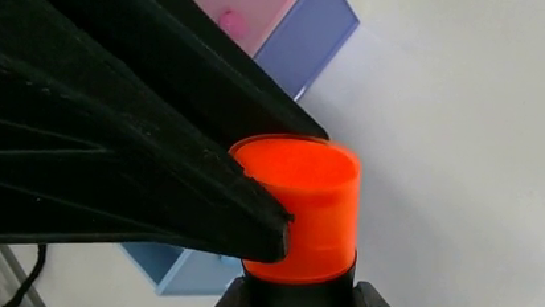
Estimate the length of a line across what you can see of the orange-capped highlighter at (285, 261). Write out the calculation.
Physical span ≈ 2.7 cm
Edges: (245, 266), (354, 253)
Apparent span = √((354 − 245)² + (266 − 253)²) = 110 px
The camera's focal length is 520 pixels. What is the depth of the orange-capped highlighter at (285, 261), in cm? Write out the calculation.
Depth = focal length × physical span / apparent span = 520 × 2.7 / 110 = 12.8 cm
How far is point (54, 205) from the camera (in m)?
0.108
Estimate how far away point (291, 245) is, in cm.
11.6
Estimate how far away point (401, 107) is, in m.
0.415
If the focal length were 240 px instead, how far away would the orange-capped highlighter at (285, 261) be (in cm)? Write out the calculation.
Depth = focal length × physical span / apparent span = 240 × 2.7 / 110 = 5.9 cm
